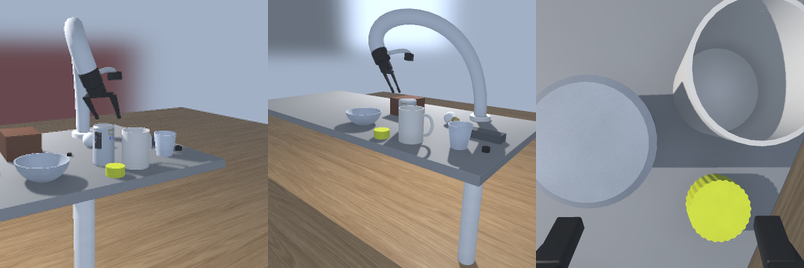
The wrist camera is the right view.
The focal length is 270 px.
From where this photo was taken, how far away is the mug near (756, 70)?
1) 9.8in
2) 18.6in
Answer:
1
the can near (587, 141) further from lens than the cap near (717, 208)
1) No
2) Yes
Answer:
1
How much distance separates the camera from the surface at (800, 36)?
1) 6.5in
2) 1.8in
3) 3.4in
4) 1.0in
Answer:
1
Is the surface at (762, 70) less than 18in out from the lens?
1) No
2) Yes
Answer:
2
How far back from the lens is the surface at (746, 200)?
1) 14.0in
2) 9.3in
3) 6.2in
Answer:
2
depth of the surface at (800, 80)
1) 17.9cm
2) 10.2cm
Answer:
1
